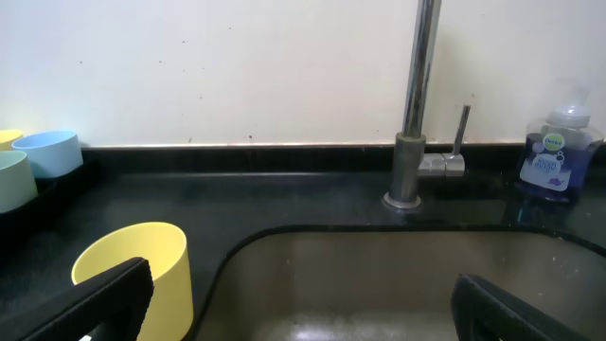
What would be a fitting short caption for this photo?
Robot gripper at a kitchen sink
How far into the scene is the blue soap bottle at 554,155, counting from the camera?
446mm.
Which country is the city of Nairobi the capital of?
Nairobi is the capital of Kenya.
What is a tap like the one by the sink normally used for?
It is used to turn running water on and off.
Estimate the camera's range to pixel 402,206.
438mm.
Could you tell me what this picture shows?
A dark kitchen counter with a sink and metal tap, some pastel-coloured cups on the left, a pump bottle on the right, and dark gripper fingers at the lower edges.
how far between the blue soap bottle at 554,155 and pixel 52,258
676mm.
